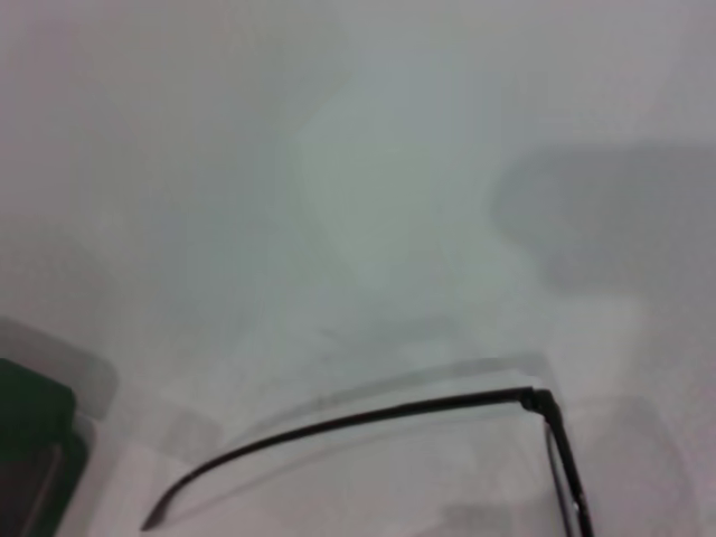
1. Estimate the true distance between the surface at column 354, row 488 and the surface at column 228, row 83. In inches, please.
7.0 in
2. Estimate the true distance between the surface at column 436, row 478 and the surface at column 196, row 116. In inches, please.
7.2 in
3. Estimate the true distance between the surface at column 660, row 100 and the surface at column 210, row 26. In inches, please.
7.8 in
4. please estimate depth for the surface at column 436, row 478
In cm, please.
27.2 cm
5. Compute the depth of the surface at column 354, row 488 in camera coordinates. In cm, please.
27.4 cm
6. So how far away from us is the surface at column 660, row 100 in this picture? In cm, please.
29.3 cm
